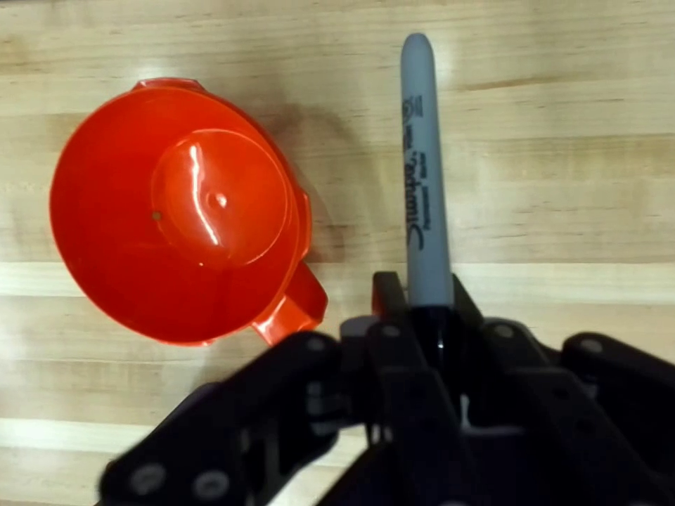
Q1. Estimate how far from the lens the spot at pixel (75, 81) is. Reply in plain English.
A1. The camera is separated from the spot at pixel (75, 81) by 13.3in.

Q2. How much farther than the spot at pixel (630, 457) is the spot at pixel (316, 284) from the camera? Reply in plain English.
A2. The distance from the camera to the spot at pixel (316, 284) minus the distance to the spot at pixel (630, 457) comes out to 9.7in.

Q3. Can you tell how far the spot at pixel (339, 129) is from the camera? Reply in plain English.
A3. The distance between the lens and the spot at pixel (339, 129) is 12.8in.

Q4. Work out how far the spot at pixel (215, 382) is from the camera's viewpoint. Reply in plain English.
A4. The spot at pixel (215, 382) appears at a camera distance of 15.1in.

Q5. Find the distance between the spot at pixel (335, 55) and the camera. Reply in plain English.
A5. The spot at pixel (335, 55) sits 12.4in from the camera.

Q6. Depth reading at the spot at pixel (51, 62)? Reply in plain English.
A6. The spot at pixel (51, 62) is at a depth of 13.3in.

